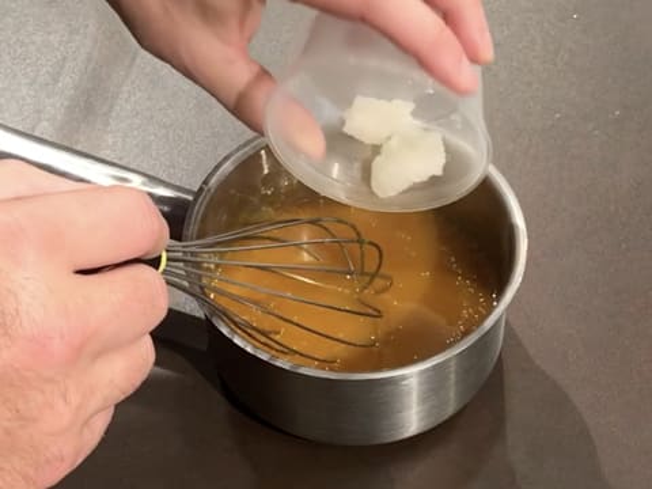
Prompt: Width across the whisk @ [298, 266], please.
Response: 6.4 cm

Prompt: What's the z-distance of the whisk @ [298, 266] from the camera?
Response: 66.1 cm

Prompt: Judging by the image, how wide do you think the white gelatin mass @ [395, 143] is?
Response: 2.6 cm

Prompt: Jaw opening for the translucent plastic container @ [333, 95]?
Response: 9.3 cm

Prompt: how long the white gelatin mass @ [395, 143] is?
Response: 4.4 cm

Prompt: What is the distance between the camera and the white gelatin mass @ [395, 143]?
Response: 60.1 cm

